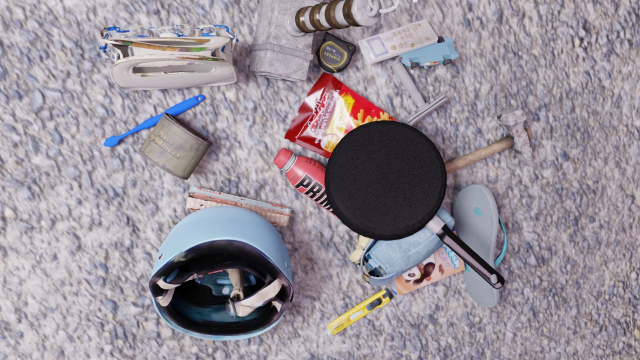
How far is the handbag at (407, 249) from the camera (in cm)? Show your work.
Edges: (361, 268), (454, 224)
Actual size across the line of sight: about 18.4 cm
Apparent size = sqrt((454 - 361)^2 + (268 - 224)^2) = 103 px
Focal length: about 460 px
Depth = focal length * actual size / apparent size = 460 * 18.4 / 103 = 82.2 cm
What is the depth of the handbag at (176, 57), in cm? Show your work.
Edges: (99, 51), (233, 48)
Actual size across the line of sight: about 19.7 cm
Apparent size = sqrt((233 - 99)^2 + (51 - 48)^2) = 134 px
Depth = focal length * actual size / apparent size = 460 * 19.7 / 134 = 67.6 cm
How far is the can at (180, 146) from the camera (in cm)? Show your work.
Edges: (151, 131), (198, 163)
Actual size across the line of sight: about 9.3 cm
Apparent size = sqrt((198 - 151)^2 + (163 - 131)^2) = 57 px
Depth = focal length * actual size / apparent size = 460 * 9.3 / 57 = 75.1 cm
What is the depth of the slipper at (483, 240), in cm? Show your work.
Edges: (470, 185), (490, 307)
Actual size across the line of sight: about 24.5 cm
Apparent size = sqrt((490 - 470)^2 + (307 - 185)^2) = 124 px
Depth = focal length * actual size / apparent size = 460 * 24.5 / 124 = 90.9 cm
